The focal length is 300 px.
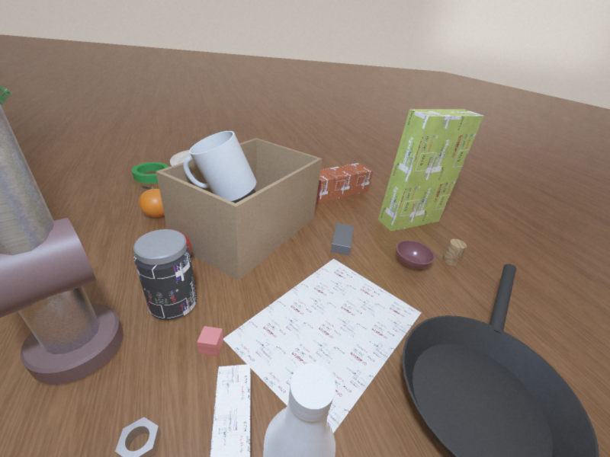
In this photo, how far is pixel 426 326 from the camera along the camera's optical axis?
1.602 ft

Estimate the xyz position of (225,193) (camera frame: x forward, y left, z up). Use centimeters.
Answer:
(57.9, 15.6, 6.8)

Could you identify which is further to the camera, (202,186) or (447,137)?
(447,137)

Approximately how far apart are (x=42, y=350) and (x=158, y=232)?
21.0 centimetres

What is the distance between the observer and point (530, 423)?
1.345ft

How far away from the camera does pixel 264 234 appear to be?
60.1 cm

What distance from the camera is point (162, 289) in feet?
1.462

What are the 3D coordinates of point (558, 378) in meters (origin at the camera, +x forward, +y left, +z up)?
(0.428, -0.368, -0.219)

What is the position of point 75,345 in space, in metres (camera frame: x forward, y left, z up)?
(0.394, 0.307, -0.156)

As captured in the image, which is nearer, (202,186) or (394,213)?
(202,186)

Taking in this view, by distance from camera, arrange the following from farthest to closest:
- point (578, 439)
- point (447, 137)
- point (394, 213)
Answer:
point (394, 213)
point (447, 137)
point (578, 439)

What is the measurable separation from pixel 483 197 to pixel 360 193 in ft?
1.473

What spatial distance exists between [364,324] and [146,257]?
37.1 centimetres

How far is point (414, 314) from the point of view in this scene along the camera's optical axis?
1.822 ft

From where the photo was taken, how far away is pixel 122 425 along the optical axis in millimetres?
362

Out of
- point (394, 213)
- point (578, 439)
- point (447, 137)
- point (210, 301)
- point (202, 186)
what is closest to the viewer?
point (578, 439)

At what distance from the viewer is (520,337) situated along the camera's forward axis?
21.18 inches

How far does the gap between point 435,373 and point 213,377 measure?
13.13 inches

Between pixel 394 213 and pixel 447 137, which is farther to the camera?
pixel 394 213

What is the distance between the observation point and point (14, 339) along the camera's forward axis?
438 millimetres

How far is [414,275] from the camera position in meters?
0.649

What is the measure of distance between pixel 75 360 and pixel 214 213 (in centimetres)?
28.1

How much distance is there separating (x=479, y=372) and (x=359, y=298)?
0.730ft
